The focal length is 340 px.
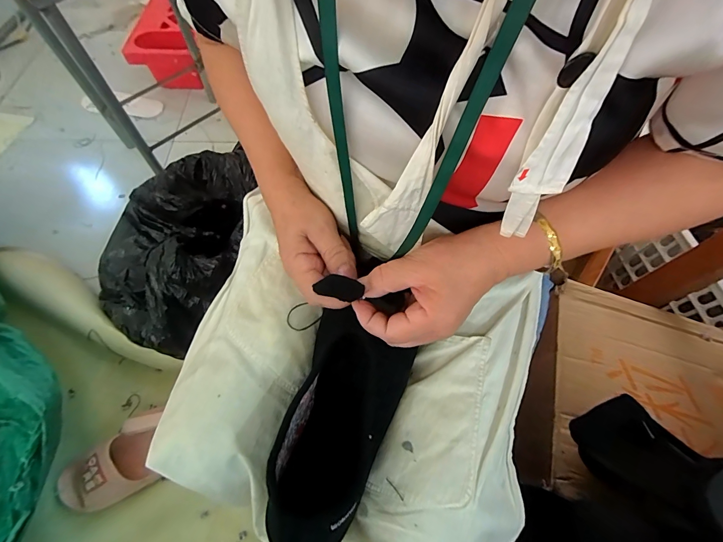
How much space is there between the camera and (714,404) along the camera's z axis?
467mm

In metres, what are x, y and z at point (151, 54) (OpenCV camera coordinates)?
(-0.672, -0.694, 1.094)

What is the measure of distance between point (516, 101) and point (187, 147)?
1.130 m

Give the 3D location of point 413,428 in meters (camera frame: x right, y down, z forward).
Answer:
(0.046, 0.137, 0.296)

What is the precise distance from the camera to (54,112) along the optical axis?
1130 mm

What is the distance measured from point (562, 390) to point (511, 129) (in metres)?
0.445

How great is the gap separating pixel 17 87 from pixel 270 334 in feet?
5.252

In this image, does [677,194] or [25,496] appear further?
[25,496]

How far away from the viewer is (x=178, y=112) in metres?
1.140

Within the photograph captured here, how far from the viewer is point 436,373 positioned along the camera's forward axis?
0.319m

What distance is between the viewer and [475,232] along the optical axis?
0.877 ft

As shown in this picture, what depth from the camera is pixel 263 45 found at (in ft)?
0.663

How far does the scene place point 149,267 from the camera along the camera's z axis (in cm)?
56.8

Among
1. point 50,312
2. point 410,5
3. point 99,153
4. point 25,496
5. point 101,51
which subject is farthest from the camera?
point 101,51

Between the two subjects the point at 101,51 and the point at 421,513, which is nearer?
the point at 421,513

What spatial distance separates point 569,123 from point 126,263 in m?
0.786

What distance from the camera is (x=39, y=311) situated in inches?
30.41

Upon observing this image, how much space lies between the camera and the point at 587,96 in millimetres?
148

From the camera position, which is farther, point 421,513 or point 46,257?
point 46,257

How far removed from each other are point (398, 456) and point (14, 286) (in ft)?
3.123

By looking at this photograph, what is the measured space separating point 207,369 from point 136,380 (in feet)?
1.817

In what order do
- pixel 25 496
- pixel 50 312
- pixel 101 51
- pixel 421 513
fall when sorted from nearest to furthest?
pixel 421 513 < pixel 25 496 < pixel 50 312 < pixel 101 51

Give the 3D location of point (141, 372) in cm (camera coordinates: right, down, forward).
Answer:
(-48.5, 22.3, 75.2)
